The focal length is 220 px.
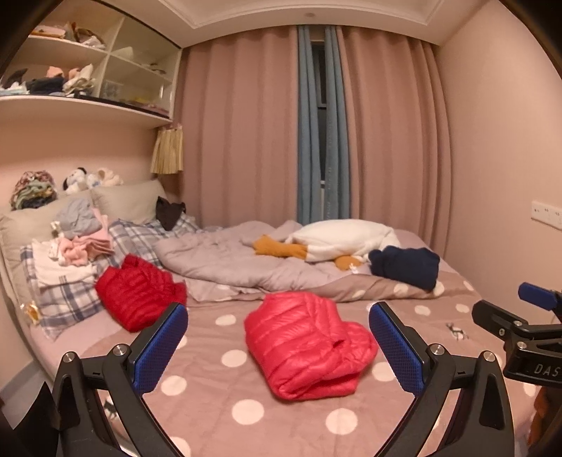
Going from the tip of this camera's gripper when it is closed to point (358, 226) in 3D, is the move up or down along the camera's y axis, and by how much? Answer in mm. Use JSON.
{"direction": "up", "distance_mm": 103}

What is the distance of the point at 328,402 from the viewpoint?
32.5 cm

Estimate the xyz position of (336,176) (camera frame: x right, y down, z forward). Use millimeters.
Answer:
(394, -456, 1433)

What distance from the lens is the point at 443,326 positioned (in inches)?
18.68

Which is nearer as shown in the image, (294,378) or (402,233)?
(294,378)

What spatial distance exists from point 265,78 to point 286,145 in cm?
61.8

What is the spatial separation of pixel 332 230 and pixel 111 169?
1625 mm

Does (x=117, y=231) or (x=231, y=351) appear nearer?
(x=231, y=351)

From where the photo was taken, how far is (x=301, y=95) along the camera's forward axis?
1.340 meters

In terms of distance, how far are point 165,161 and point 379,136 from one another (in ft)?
5.561

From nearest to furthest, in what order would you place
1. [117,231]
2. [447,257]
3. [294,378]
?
[294,378] → [117,231] → [447,257]

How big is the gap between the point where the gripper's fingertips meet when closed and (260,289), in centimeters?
68.8

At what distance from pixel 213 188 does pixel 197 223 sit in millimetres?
343

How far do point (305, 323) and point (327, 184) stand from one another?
1.258 m

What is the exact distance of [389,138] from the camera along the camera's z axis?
1268 mm

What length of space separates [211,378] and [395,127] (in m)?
1.701

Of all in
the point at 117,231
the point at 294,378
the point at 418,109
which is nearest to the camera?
the point at 294,378

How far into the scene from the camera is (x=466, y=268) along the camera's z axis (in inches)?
45.84

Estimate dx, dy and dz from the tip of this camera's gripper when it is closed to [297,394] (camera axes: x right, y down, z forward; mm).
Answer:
(30, 224, 174)

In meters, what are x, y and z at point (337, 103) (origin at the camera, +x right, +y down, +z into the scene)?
(0.411, -0.982, 1.287)

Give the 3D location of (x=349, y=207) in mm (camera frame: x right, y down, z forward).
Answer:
(486, -243, 1460)

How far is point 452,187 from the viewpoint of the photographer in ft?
4.041

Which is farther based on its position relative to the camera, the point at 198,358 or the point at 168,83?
the point at 168,83

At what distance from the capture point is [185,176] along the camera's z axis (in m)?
1.717

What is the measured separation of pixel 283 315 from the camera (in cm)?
42.4

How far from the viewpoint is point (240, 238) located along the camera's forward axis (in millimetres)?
1321

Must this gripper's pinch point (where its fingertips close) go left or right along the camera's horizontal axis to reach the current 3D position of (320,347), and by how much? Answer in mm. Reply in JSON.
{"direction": "right", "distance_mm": 71}
